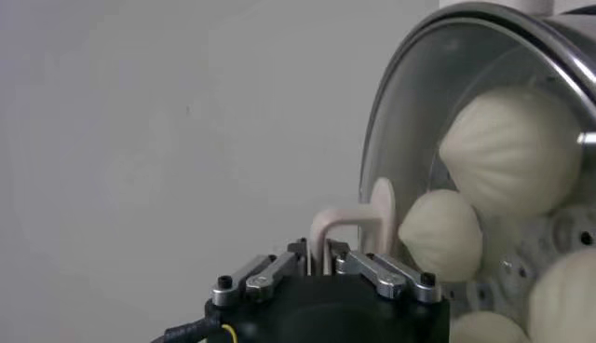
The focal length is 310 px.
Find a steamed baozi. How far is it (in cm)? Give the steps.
Position in the image: (440, 234)
Endpoints: (413, 259), (476, 217)
Apparent span = sqrt((476 - 413)**2 + (259 - 217)**2) = 76 px
Real span ~ 6.1 cm
Depth = focal length * real span / apparent span = 310 * 6.1 / 76 = 24.9 cm
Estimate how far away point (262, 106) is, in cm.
47.7
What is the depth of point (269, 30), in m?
0.460
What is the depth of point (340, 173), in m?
0.496
